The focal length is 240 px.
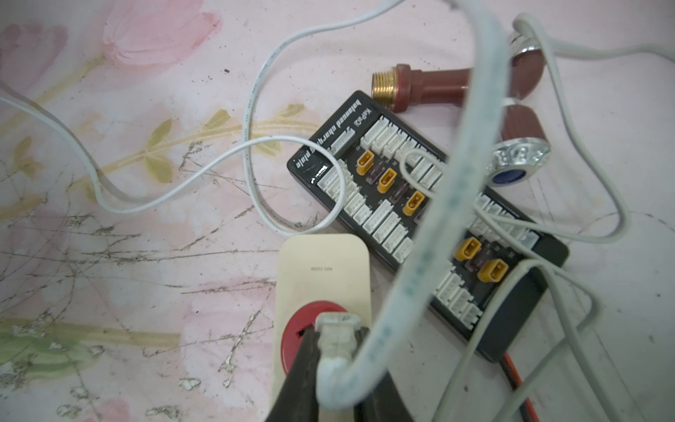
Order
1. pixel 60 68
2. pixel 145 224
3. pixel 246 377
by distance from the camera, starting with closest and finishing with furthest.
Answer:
pixel 246 377
pixel 145 224
pixel 60 68

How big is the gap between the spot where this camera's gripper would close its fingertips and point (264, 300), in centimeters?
6.3

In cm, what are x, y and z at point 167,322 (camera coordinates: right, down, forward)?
(-10.1, 6.6, 14.3)

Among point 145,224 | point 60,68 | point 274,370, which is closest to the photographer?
point 274,370

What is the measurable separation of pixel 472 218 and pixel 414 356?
0.249 ft

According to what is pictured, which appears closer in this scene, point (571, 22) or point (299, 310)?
point (299, 310)

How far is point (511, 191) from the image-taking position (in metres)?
0.146

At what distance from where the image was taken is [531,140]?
114 mm

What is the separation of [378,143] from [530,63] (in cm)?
10.4

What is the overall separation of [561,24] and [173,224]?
0.310 m

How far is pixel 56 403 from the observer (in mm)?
136

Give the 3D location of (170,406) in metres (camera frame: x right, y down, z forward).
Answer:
(-0.091, 0.104, 0.131)

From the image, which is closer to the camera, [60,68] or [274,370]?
[274,370]

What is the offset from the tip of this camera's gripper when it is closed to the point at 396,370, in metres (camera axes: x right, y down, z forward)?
(0.033, 0.031, 0.031)

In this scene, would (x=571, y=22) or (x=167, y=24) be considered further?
(x=167, y=24)

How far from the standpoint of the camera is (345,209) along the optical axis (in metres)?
0.134

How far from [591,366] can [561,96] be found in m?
0.152

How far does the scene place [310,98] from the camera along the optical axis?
0.577 feet

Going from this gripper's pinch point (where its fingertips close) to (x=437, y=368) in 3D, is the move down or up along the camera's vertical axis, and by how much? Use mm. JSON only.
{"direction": "down", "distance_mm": 30}

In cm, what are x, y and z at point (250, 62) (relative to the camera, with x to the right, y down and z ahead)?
(-6.7, -10.8, 19.0)

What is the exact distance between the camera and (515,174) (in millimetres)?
127

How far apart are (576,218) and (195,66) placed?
28.5cm

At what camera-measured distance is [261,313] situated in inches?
5.50

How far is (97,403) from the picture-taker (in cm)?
13.4

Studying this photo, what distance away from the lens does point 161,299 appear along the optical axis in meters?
0.147

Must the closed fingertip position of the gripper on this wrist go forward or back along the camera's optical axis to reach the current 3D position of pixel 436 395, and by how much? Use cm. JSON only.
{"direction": "forward", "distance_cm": 2.7}

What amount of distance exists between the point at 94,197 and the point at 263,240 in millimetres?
131
